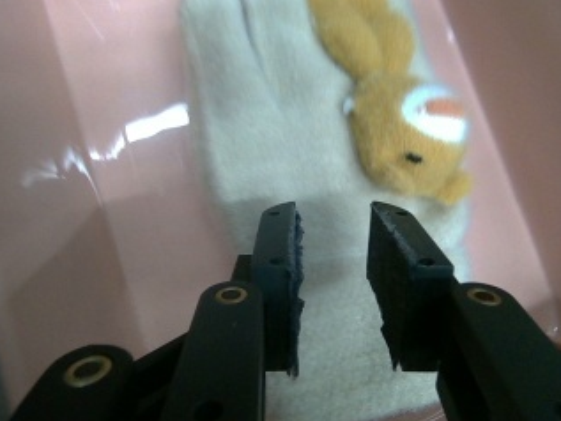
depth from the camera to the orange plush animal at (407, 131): 4 in
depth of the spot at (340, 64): 5 in
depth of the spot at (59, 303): 6 in
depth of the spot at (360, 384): 5 in
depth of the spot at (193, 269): 6 in
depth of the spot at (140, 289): 6 in
